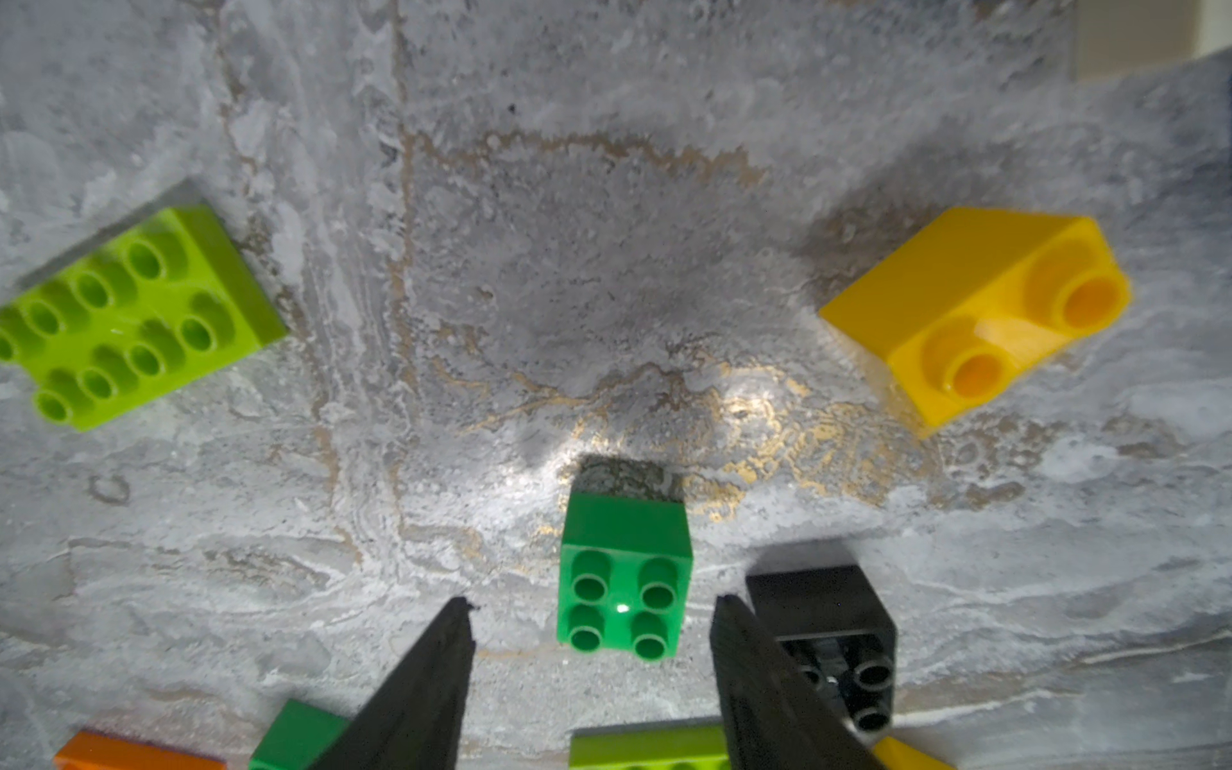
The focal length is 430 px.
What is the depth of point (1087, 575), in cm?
11.7
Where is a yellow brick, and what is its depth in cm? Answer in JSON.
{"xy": [980, 313], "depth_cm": 6.7}
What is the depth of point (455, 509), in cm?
12.5
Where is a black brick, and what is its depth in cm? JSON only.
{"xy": [823, 626], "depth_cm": 10.9}
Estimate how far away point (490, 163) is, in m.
0.092
